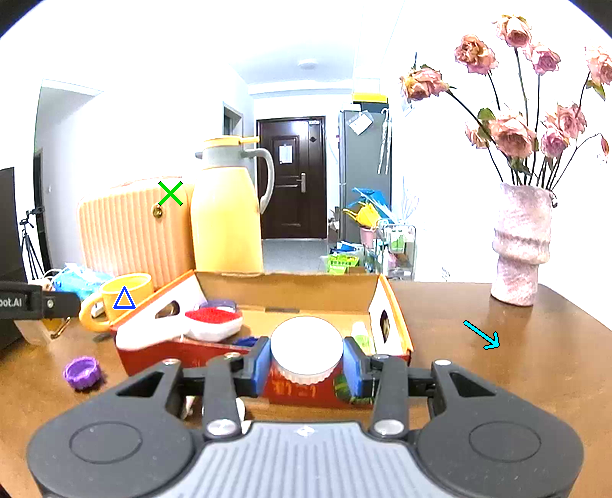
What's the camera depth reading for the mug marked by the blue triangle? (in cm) About 37.0 cm
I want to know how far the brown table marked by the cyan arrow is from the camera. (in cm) About 34.5 cm
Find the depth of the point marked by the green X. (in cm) About 48.3 cm
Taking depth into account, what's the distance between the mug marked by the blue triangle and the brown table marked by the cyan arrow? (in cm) About 56.5 cm
